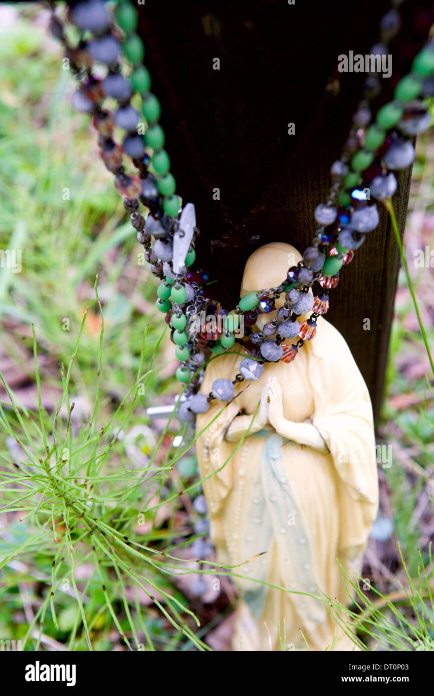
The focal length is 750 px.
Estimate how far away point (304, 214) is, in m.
0.28
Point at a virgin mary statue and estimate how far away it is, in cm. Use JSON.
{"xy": [288, 479], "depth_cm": 30.3}
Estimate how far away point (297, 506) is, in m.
0.30
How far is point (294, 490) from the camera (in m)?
0.30
